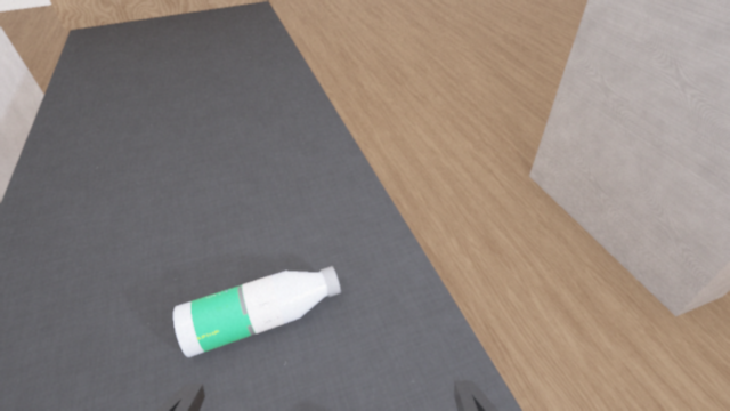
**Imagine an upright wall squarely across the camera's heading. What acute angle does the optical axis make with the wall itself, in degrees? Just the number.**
46

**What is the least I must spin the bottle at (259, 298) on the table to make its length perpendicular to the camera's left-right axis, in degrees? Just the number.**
70

